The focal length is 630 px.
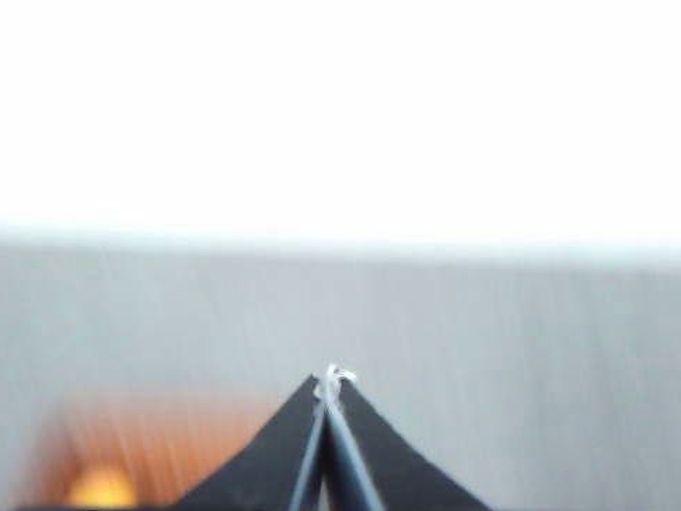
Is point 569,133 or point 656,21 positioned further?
point 569,133

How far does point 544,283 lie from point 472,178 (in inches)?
5.77

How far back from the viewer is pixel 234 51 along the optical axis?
619 millimetres

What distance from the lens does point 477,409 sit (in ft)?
1.892

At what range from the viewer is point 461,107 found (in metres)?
0.641

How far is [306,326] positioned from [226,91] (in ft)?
0.838

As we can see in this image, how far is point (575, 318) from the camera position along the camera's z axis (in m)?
0.670

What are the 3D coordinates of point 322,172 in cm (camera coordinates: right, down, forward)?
(-1.9, -9.1, 69.1)

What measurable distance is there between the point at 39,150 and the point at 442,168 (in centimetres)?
44.0

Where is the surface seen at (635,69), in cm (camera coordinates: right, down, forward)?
(28.2, -17.8, 61.4)

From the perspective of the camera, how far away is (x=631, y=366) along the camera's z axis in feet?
2.023

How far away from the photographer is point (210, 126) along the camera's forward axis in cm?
66.7

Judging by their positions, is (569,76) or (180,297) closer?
(569,76)

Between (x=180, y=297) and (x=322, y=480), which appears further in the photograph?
(x=180, y=297)

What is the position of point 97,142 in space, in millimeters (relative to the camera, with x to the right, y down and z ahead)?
(-263, -123, 686)

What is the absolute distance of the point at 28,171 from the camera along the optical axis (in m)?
0.714

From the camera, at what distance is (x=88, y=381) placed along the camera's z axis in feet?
1.974

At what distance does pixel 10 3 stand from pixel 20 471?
0.430m

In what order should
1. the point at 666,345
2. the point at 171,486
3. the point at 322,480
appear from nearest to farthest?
the point at 322,480
the point at 171,486
the point at 666,345

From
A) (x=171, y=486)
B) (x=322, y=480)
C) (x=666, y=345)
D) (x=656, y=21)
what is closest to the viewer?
(x=322, y=480)

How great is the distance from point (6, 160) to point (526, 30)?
567 millimetres

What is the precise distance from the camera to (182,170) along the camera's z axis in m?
0.700

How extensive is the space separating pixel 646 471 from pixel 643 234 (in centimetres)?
29.1
